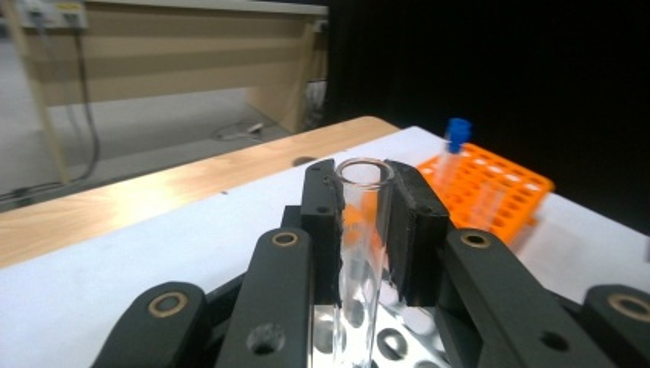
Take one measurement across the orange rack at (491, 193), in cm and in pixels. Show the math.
Real size ≈ 12.9 cm
Edges: (422, 164), (532, 216)
Size in pixels = √((532 − 422)² + (216 − 164)²) = 122 px
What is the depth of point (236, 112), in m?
2.203
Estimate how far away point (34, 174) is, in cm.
139.6
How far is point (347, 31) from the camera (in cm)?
134.8
